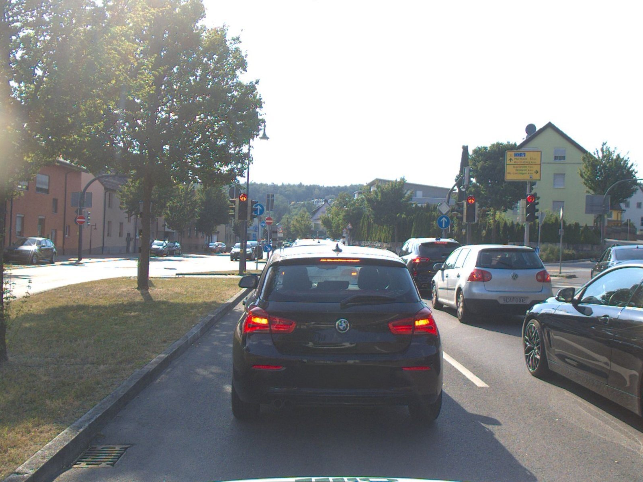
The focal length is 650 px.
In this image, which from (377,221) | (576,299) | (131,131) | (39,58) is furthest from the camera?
(377,221)

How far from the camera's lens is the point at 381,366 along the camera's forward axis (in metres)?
4.78

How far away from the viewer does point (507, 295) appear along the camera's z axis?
1202cm

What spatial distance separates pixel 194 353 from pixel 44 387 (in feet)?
9.27

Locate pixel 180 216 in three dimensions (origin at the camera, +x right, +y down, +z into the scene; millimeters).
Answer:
(-16533, -2749, 75913)

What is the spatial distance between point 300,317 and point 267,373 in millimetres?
477

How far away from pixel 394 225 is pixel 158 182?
160ft

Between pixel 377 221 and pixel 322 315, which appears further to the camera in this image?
pixel 377 221

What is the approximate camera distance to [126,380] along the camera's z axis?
6.31 meters

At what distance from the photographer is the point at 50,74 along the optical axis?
6.33 metres

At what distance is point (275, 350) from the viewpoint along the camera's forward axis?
4928 millimetres

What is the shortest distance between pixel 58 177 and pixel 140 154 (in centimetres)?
3826

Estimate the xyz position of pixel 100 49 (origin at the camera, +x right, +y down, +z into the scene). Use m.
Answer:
(-1.99, -1.64, 5.81)

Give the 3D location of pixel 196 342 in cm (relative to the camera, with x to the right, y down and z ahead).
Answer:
(-184, 141, 948)

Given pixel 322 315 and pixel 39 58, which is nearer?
pixel 322 315

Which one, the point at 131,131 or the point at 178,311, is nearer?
the point at 178,311

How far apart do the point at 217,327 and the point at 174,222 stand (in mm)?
66069

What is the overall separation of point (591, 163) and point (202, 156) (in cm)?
5083

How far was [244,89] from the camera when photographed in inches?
684

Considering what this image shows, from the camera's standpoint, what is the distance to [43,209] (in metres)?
48.1

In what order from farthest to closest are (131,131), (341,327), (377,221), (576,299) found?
1. (377,221)
2. (131,131)
3. (576,299)
4. (341,327)

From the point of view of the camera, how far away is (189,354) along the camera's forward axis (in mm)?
8593

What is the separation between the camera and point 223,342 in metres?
9.62
